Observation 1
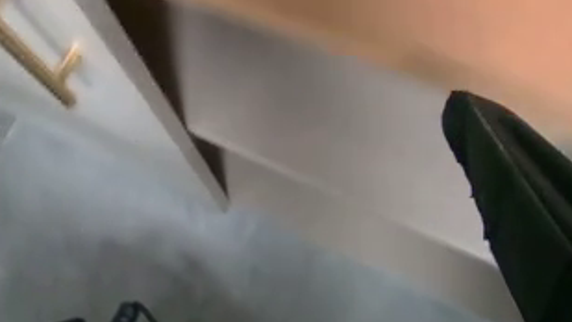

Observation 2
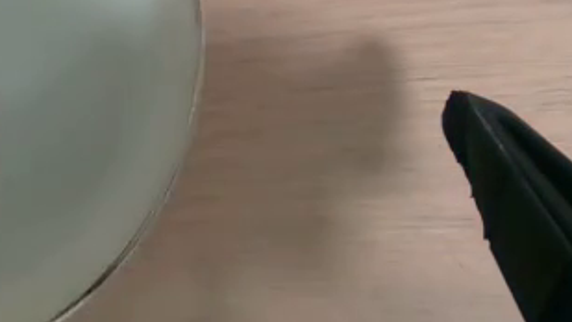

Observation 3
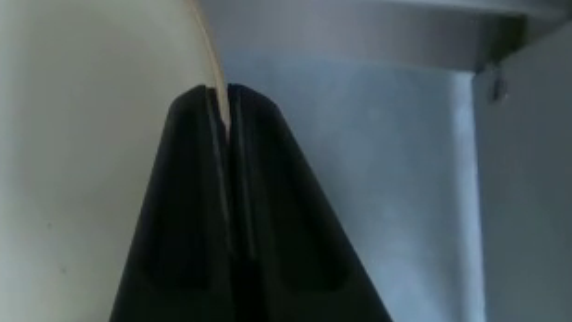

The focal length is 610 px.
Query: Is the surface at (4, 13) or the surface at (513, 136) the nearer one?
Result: The surface at (4, 13)
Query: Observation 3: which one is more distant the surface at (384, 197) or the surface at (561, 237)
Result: The surface at (384, 197)
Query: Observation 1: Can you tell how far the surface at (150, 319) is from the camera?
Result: 35.6 inches
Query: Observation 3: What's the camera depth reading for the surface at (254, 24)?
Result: 30.2 inches
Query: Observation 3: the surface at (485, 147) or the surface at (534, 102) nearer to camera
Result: The surface at (534, 102)
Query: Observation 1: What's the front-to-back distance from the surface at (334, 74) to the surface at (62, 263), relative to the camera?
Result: 15.5 inches
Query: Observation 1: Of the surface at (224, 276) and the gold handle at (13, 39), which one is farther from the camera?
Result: The surface at (224, 276)
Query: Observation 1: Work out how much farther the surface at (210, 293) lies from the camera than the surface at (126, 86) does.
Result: 21.5 inches
